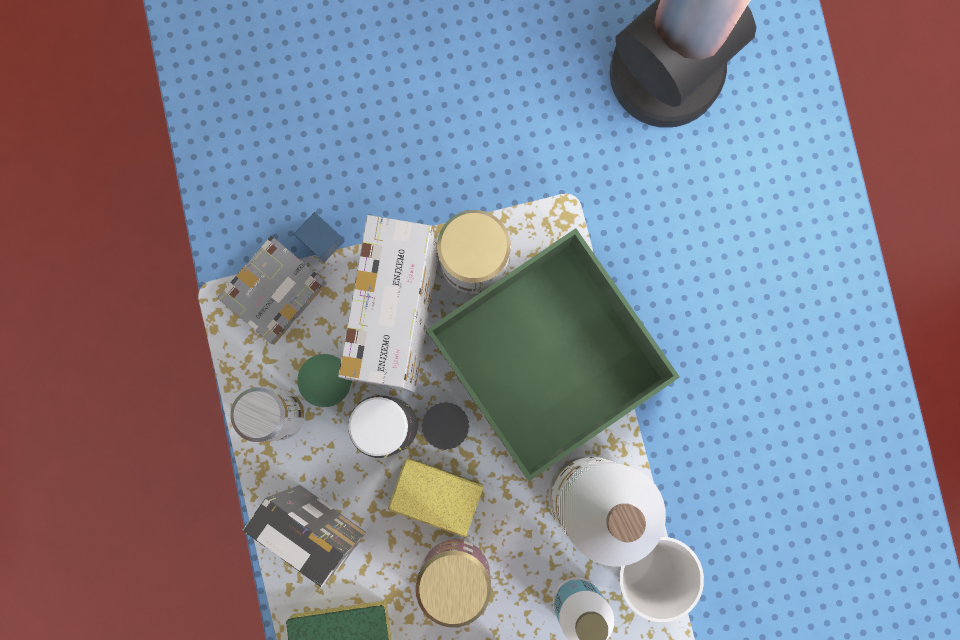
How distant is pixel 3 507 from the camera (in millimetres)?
2129

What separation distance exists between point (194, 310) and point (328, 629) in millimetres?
1127

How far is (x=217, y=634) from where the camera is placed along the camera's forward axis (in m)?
2.109

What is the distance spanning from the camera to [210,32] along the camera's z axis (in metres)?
1.255

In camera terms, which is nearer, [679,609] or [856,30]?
[679,609]

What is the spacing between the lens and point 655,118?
1216 millimetres

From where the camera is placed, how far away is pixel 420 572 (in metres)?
1.097

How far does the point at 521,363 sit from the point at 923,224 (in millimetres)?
1282

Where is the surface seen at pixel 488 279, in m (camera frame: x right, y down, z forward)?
(0.009, -0.041, 1.124)

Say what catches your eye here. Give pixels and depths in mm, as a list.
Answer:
- box (390, 304): 1032 mm
- can (473, 250): 1122 mm

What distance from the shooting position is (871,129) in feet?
7.207

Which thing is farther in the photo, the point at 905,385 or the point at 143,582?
the point at 143,582

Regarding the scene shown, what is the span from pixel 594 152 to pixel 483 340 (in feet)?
0.796

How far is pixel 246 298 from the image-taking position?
120.4 centimetres

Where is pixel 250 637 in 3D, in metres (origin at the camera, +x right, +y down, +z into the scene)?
(-0.431, 0.596, 2.109)

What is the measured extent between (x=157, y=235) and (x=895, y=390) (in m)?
1.458

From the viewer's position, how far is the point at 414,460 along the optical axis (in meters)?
1.199

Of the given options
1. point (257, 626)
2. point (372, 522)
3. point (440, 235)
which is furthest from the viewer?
point (257, 626)
